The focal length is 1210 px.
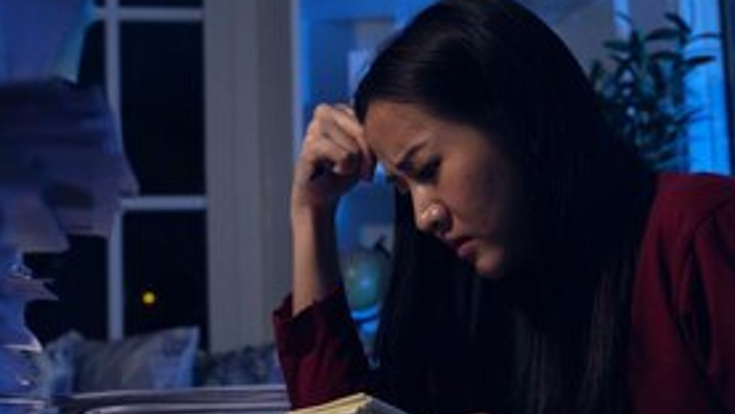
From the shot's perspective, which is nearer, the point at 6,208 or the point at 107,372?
the point at 6,208

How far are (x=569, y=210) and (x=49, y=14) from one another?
90 cm

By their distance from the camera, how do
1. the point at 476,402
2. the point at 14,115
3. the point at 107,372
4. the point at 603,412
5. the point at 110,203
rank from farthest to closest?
1. the point at 107,372
2. the point at 476,402
3. the point at 603,412
4. the point at 110,203
5. the point at 14,115

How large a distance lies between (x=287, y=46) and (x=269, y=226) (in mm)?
562

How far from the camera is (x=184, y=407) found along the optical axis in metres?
0.99

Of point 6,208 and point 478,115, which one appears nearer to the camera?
point 6,208

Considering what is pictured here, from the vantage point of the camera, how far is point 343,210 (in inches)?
144

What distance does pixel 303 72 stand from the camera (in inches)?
145

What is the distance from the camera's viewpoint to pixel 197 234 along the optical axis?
3.73 metres

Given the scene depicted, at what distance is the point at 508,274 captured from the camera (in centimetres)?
132

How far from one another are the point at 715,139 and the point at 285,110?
120cm

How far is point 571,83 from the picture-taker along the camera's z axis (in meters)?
1.25

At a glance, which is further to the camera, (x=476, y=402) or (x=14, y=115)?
(x=476, y=402)

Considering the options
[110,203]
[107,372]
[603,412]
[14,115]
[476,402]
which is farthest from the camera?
[107,372]

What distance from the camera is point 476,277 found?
139 centimetres

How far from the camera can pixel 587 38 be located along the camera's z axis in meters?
3.71

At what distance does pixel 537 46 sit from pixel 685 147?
2153 mm

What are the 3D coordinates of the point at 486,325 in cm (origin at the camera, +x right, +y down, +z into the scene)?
(13, 13, 139)

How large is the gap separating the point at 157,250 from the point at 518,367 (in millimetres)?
2583

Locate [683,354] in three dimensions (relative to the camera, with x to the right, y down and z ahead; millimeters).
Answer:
(275, 129, 1104)

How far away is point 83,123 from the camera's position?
359 mm

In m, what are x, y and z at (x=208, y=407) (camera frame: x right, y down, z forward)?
(-0.13, 0.17, 1.00)

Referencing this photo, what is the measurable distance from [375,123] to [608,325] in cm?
35
